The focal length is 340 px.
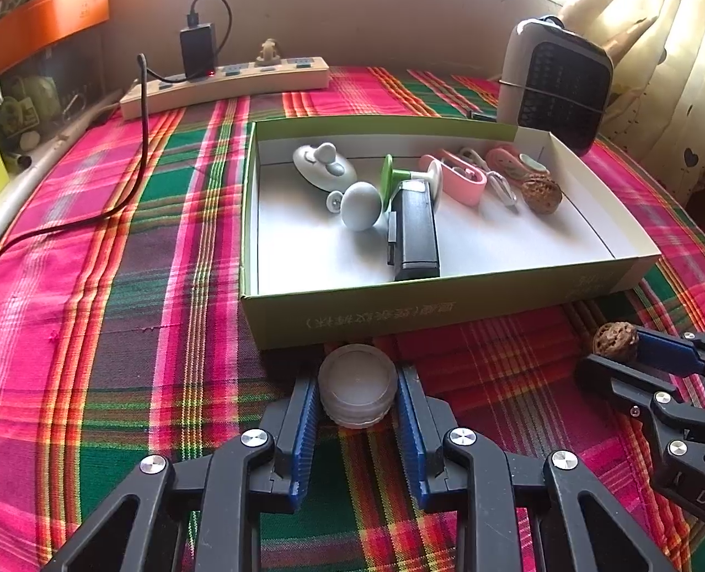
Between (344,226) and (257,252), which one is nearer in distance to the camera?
(257,252)

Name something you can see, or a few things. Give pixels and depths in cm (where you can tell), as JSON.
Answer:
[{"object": "clear round plastic jar", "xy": [357, 377]}, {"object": "walnut", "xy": [615, 341], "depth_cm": 12.0}]

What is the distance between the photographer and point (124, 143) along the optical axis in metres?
0.259

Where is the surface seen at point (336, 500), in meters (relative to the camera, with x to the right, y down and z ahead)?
(-0.006, 0.073, 0.100)

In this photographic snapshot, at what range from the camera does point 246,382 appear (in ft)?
0.413

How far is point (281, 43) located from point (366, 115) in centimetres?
37.2

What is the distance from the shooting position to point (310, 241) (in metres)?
0.174

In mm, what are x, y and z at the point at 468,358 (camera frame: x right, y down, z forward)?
(50, 31, 138)

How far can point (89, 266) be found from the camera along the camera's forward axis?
15.8 centimetres

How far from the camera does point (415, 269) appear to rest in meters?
0.133

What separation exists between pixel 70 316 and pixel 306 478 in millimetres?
153

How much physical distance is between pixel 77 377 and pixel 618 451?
0.831 ft

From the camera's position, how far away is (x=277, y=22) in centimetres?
40.2

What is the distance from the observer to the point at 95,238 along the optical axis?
6.74 inches

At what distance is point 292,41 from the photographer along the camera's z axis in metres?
0.430

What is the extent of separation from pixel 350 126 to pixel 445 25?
419 millimetres

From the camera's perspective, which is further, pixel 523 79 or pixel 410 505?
pixel 523 79

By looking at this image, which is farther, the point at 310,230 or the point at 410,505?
the point at 310,230
